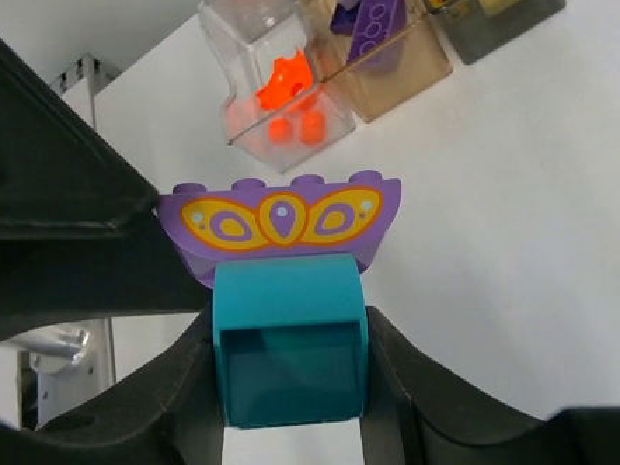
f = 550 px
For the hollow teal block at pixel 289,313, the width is 32 mm.
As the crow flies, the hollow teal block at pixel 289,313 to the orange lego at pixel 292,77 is 358 mm.
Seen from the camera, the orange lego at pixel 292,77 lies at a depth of 445 mm.
